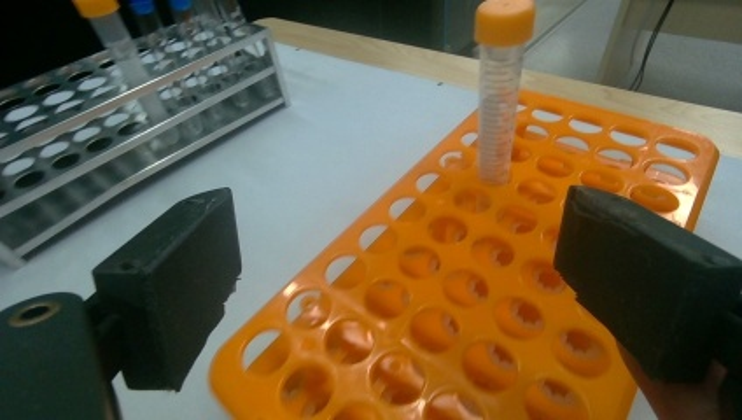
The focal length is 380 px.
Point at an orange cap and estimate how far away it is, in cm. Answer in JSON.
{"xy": [492, 25], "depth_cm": 13.6}
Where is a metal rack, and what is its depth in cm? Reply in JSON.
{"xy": [83, 144], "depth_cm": 26.8}
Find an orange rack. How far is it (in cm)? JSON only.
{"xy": [426, 326], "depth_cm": 14.3}
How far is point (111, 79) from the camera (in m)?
0.274
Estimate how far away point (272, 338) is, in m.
0.160
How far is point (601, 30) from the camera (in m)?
1.998
